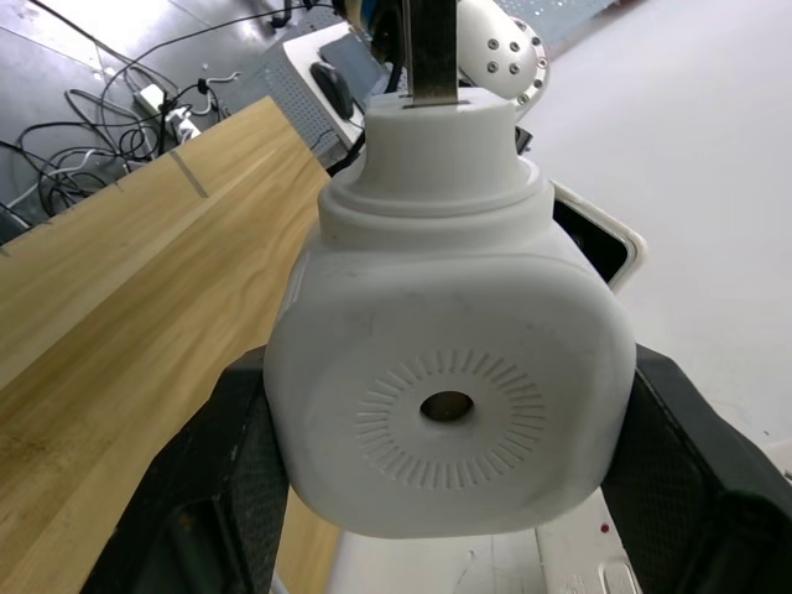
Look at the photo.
**Question:** Would the heater go between two walls 0.09 meters apart? (Y/N)
**Answer:** Y.

**Question:** What is the depth value of the heater in metres?
**Answer:** 0.075

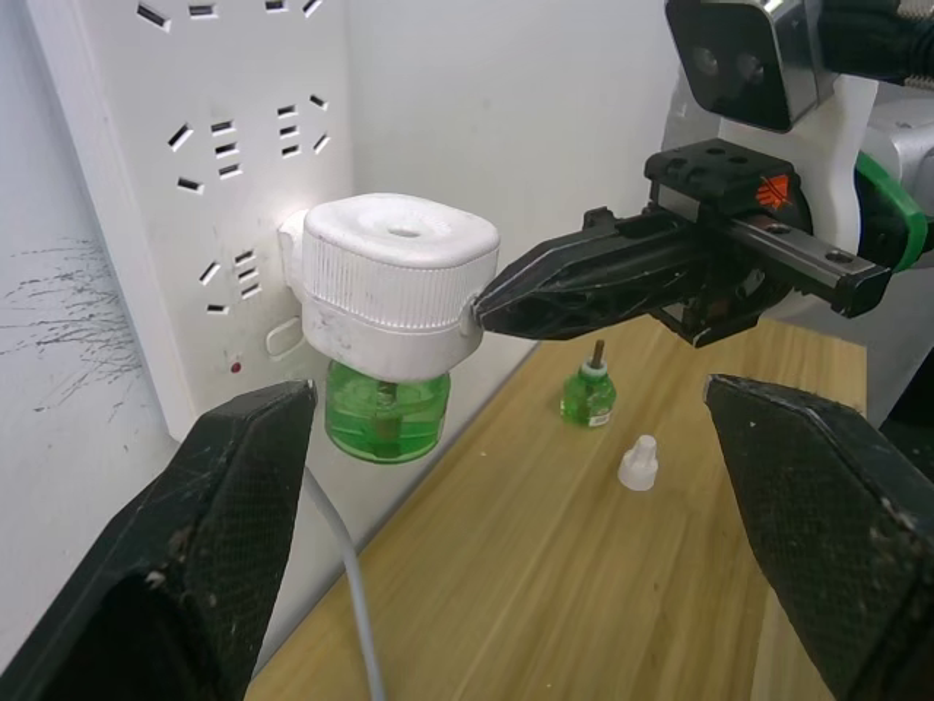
**Question:** Would the small white cap go between two walls 0.012 meters apart? (Y/N)
**Answer:** N.

**Question:** What is the depth value of the small white cap in metres?
**Answer:** 0.432

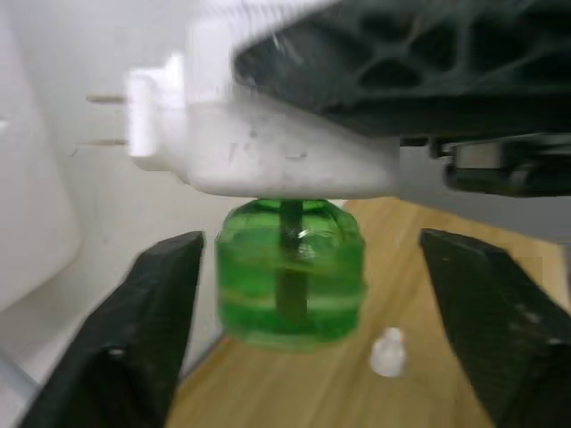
**Question:** What is the depth value of the small white cap in metres?
**Answer:** 0.312

